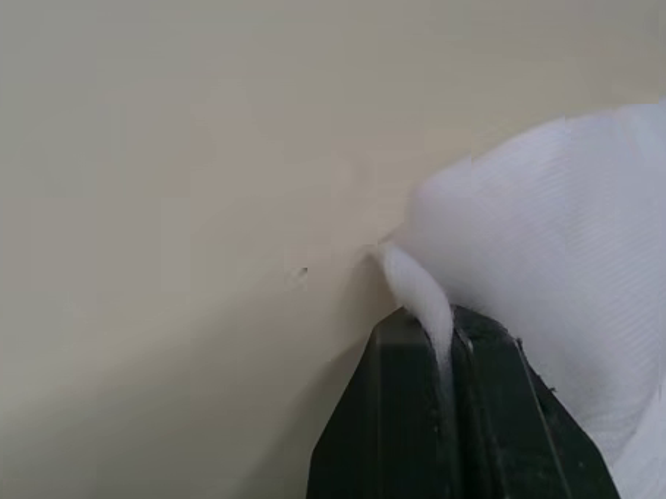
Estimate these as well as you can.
The depth of the surface at (603, 341) is 8.9 centimetres.
The image puts the surface at (375, 183) at a depth of 13.3 centimetres.
Along the camera's viewing axis, the surface at (649, 209) is 10.5 centimetres out.
In terms of distance to the camera, between the surface at (435, 389) and the surface at (293, 344) the larger belongs to the surface at (293, 344).
From where the picture was taken, the surface at (552, 161) is about 10.0 centimetres away.
